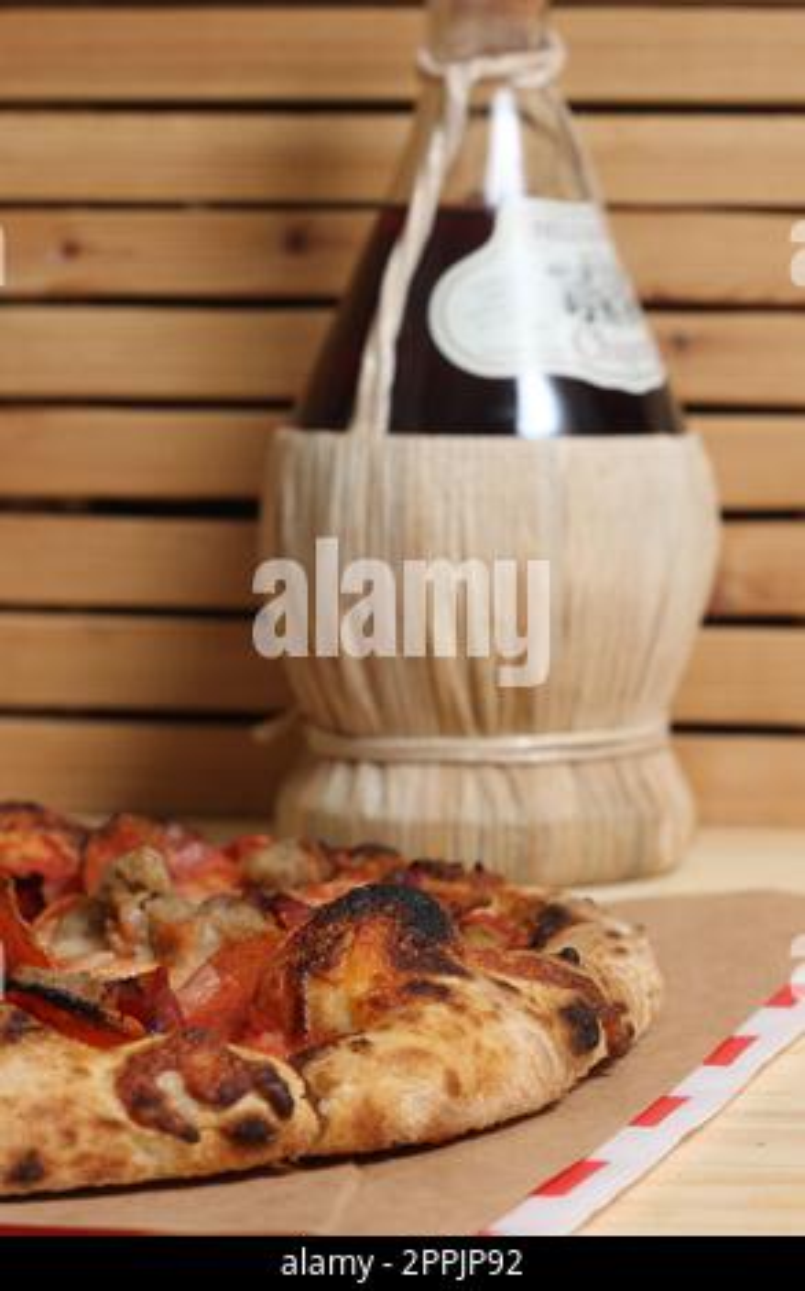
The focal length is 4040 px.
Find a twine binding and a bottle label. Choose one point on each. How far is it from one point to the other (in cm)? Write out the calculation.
Twine binding: pixel (490, 745), depth ≈ 123.7 cm
Bottle label: pixel (545, 303), depth ≈ 123.7 cm
Difference in the image plane ≈ 13.6 cm
Depth difference = 123.7 − 123.7 = 0.0 cm
Distance = √(difference in the image plane² + depth difference²) = √(13.6² + 0.0²) = 13.6 cm
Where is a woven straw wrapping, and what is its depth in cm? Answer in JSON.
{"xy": [597, 644], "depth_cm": 123.5}
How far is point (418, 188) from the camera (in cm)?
124.7
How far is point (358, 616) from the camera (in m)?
1.23
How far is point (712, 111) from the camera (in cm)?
136.3
